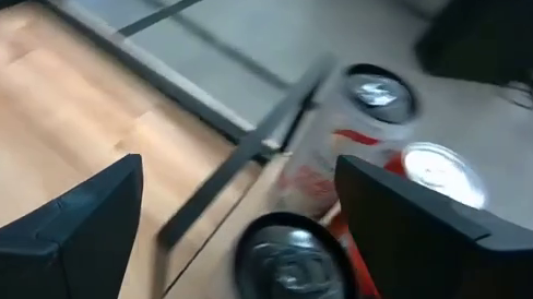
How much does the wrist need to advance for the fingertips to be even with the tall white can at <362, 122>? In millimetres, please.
110
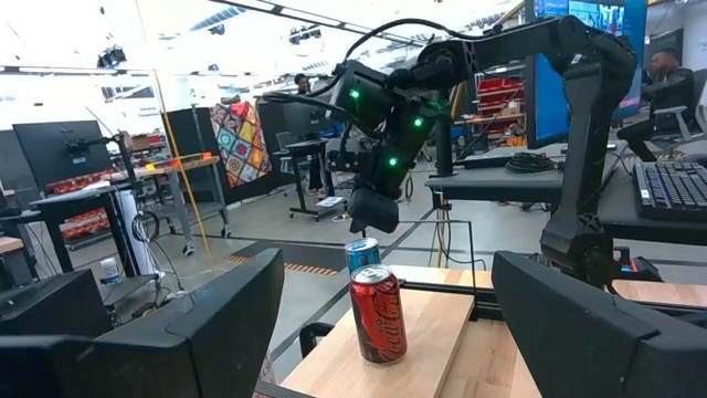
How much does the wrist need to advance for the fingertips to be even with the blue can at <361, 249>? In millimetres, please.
386
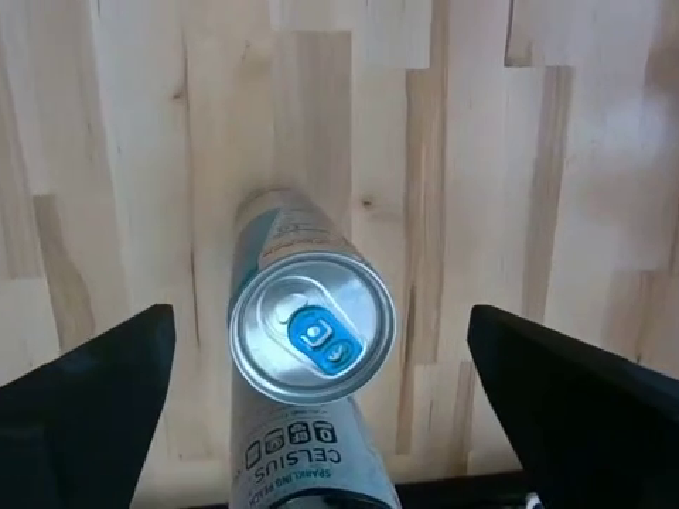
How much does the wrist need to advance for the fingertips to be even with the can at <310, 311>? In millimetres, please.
28
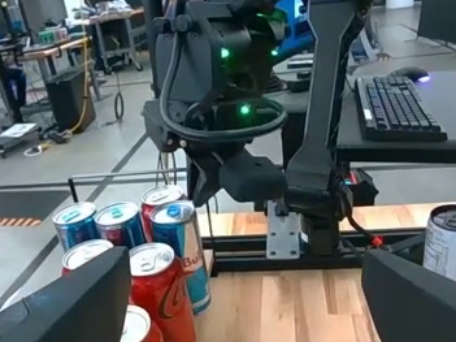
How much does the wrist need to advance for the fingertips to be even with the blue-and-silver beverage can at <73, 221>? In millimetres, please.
353
